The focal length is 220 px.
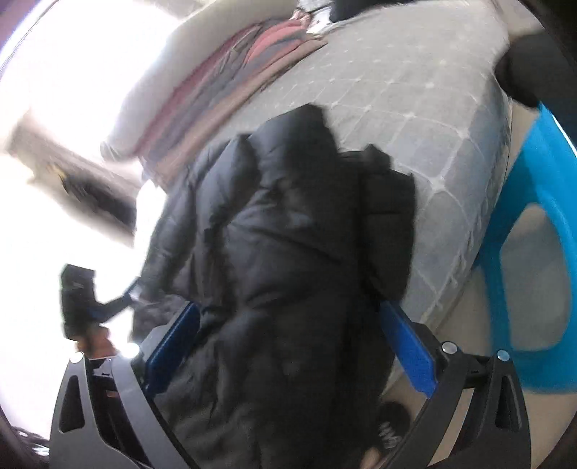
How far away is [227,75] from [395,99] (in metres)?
0.580

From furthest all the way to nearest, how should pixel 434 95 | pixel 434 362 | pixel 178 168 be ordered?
pixel 178 168 → pixel 434 95 → pixel 434 362

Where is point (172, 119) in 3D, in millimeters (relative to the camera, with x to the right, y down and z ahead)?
(-406, -429, 645)

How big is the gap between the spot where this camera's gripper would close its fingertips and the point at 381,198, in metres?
0.091

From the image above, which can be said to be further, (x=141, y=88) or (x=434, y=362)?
(x=141, y=88)

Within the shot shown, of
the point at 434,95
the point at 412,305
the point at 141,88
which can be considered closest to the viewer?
the point at 412,305

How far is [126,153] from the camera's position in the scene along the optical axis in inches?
25.30

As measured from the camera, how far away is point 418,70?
24.5 centimetres

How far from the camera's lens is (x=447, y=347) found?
0.198 ft

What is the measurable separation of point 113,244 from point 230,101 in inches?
70.12

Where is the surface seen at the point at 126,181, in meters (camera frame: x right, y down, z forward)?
(-1.454, -0.522, 1.607)

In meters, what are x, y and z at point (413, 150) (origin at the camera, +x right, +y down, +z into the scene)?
(0.145, -0.100, 0.207)

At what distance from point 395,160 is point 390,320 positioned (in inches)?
7.49

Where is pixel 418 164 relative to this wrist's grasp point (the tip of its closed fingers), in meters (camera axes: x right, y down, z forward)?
(0.141, -0.115, 0.068)

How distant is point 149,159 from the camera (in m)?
0.738

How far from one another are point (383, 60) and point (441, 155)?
0.308m

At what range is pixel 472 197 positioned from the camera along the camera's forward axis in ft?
0.483

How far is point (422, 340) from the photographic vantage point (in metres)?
0.069

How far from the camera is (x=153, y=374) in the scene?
6.0 centimetres

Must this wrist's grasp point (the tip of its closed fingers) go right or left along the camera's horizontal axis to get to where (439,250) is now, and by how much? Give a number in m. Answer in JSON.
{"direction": "right", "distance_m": 0.130}

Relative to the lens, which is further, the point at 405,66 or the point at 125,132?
the point at 125,132

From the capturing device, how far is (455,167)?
0.549 feet

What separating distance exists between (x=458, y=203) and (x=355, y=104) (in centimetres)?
24.3

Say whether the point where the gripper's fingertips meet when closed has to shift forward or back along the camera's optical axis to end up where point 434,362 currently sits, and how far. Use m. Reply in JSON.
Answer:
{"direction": "back", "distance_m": 0.073}

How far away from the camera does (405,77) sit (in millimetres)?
257

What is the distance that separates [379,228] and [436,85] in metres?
0.286

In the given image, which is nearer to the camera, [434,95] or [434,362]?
[434,362]
